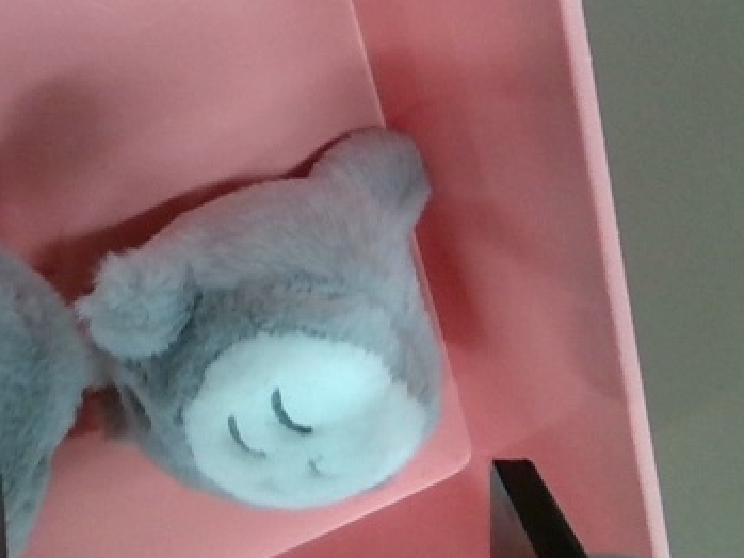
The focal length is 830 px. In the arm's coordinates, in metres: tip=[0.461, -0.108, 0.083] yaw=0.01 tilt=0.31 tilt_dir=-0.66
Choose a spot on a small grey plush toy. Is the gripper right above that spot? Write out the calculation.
Small grey plush toy: pixel (265, 333)
Going straight down, the gripper lands at: (234, 437)
Error right in the picture ≈ 0.007 m
Error up in the picture ≈ 0.023 m
Picture right, in the arm's axes = (cos(yaw), sin(yaw)) = (cos(0.01), sin(0.01)) = (1.000, 0.010)
Picture up, in the arm's axes = (-sin(yaw), cos(yaw)) = (-0.010, 1.000)
Move = error right × picture right + error up × picture up = 0.007 × (1.000, 0.010) + 0.023 × (-0.010, 1.000) = (0.007, 0.023) m
New position = tip + move = (0.461, -0.108) + (0.007, 0.023) = (0.468, -0.085) m
Distance to move = √(0.007² + 0.023²) = 0.024 m
Lined up (within 0.02 m)? 0.024 ≥ 0.02, so no
